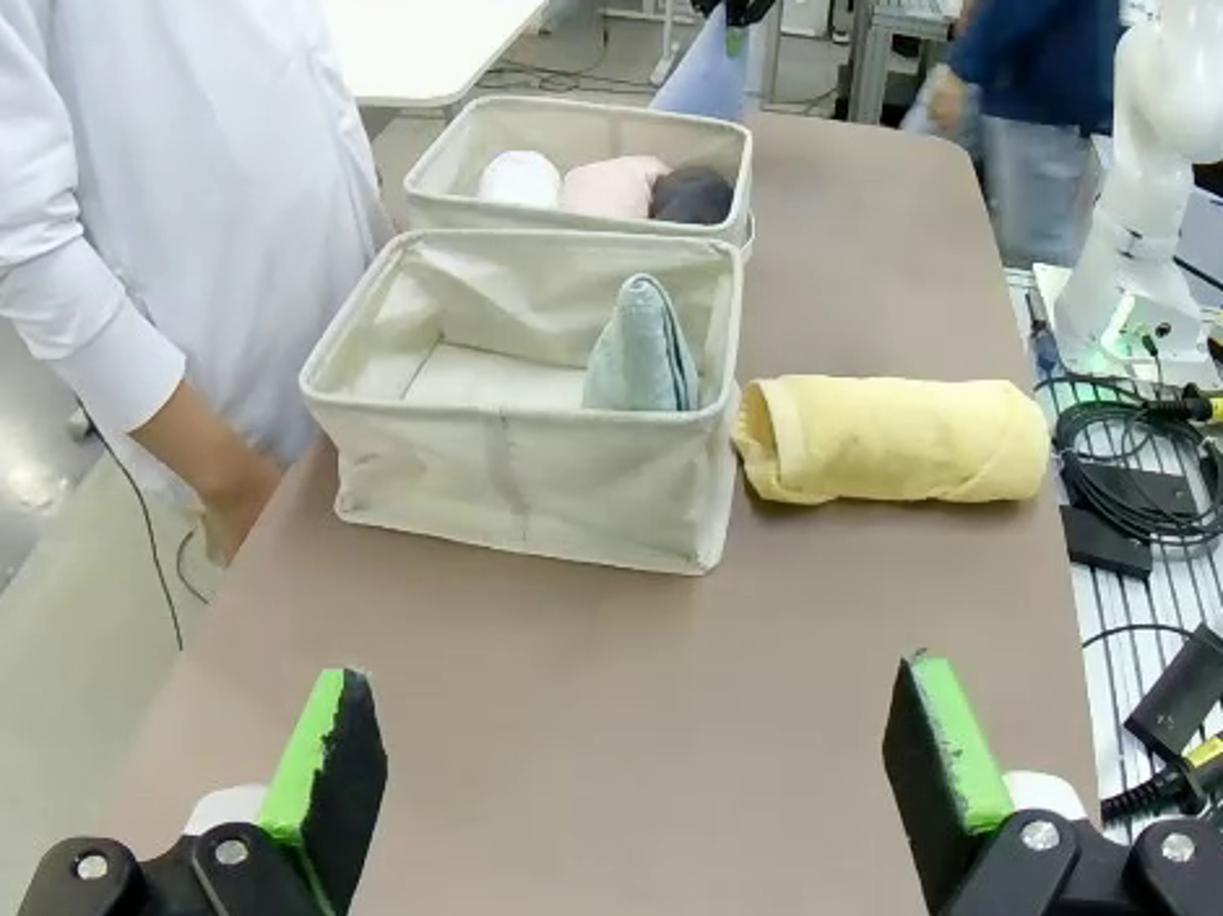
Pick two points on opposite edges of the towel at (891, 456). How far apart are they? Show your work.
True span ≈ 8.8 cm
Opposite edges: (891, 381), (891, 500)
Span in pixels = 500 − 381 = 119 px
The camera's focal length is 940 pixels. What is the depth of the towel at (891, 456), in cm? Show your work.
Distance = focal length × true span ÷ span in pixels = 940 × 8.8 ÷ 119 = 69.5 cm
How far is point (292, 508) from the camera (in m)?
0.672
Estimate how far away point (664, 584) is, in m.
0.627
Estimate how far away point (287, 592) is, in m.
0.615
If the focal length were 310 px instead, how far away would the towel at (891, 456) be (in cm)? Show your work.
Distance = focal length × true span ÷ span in pixels = 310 × 8.8 ÷ 119 = 22.9 cm
